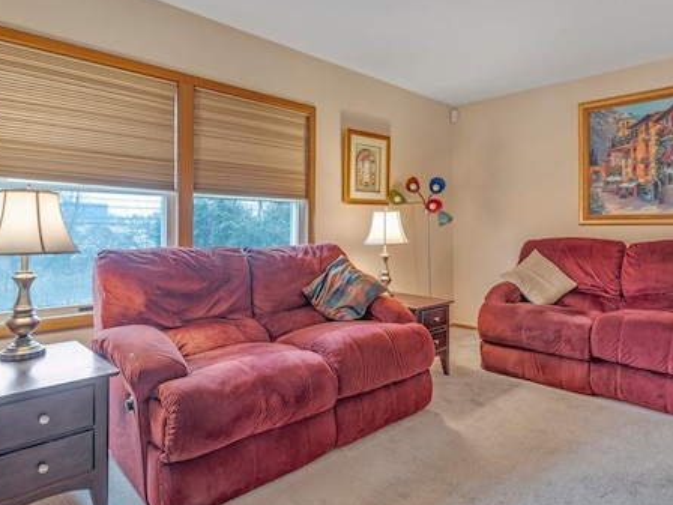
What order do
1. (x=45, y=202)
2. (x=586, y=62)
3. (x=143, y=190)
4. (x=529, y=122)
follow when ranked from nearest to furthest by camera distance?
(x=45, y=202) < (x=143, y=190) < (x=586, y=62) < (x=529, y=122)

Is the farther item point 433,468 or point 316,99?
point 316,99

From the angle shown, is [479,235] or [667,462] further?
[479,235]

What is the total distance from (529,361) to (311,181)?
6.99 feet

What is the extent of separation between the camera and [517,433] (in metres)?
2.41

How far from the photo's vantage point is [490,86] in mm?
4153

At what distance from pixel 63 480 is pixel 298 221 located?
7.51ft

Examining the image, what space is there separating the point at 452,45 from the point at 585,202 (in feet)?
6.06

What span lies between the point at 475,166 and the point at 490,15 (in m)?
2.05

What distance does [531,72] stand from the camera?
3768mm

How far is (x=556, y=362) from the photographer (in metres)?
3.08

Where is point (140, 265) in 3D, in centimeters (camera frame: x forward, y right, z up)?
(240, -101, -6)

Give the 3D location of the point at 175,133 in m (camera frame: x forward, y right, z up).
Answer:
(2.86, -1.00, 0.75)

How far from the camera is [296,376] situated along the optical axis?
6.53 ft

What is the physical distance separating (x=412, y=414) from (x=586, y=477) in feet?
3.10

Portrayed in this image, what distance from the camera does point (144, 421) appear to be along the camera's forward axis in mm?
1796

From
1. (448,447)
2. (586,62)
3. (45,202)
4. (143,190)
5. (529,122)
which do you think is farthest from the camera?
(529,122)

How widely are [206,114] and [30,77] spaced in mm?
947

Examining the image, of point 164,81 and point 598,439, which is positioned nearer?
point 598,439

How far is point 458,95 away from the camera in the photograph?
4447mm

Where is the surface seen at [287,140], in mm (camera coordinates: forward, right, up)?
(3445, -365, 857)

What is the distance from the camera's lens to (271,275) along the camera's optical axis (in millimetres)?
2838

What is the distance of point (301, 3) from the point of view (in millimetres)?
2690
